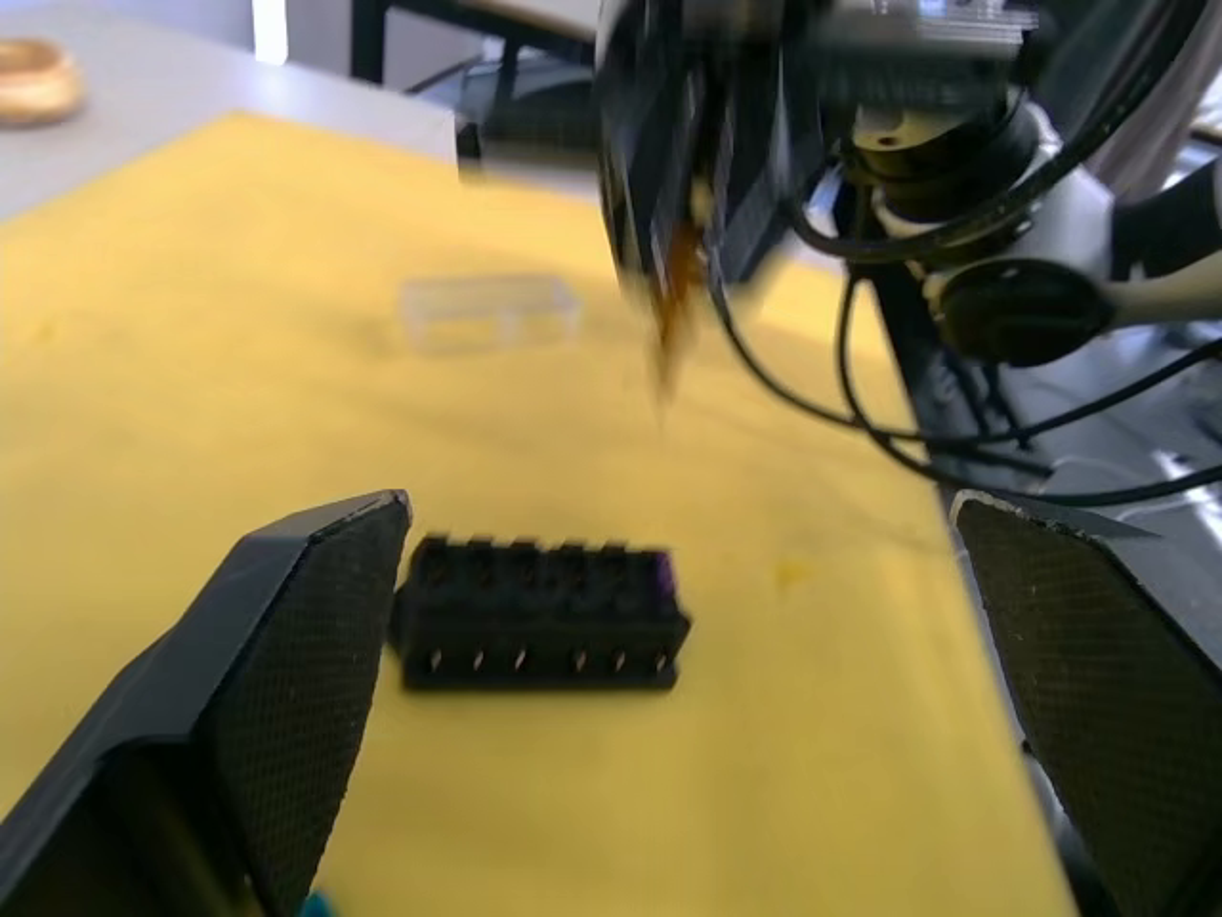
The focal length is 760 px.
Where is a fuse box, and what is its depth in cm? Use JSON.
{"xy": [541, 612], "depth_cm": 22.8}
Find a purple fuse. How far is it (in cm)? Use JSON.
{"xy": [663, 572], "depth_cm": 24.9}
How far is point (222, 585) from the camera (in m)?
0.070
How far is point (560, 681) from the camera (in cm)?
24.1
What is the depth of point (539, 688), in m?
0.243
